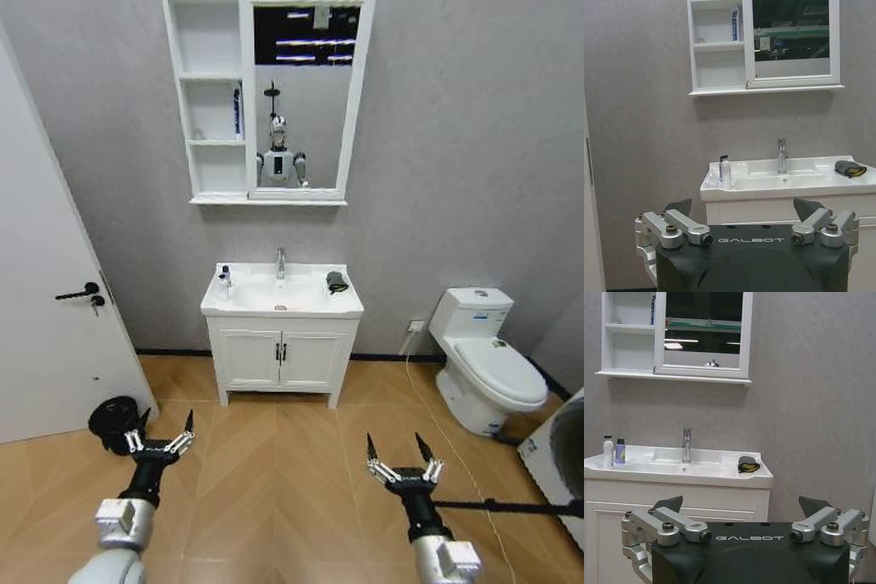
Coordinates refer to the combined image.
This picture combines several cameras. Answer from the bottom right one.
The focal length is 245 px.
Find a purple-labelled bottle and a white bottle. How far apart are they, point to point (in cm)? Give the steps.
Purple-labelled bottle: at (620, 452), depth ≈ 118.5 cm
White bottle: at (608, 452), depth ≈ 103.5 cm
Gap across the image ≈ 1.4 cm
Depth gap = 118.5 - 103.5 = 15.0 cm
Straight-line distance = √(gap across the image² + depth gap²) = √(1.4² + 15.0²) = 15.1 cm
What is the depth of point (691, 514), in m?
0.941
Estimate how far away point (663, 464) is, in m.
1.273
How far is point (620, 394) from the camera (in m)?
1.350
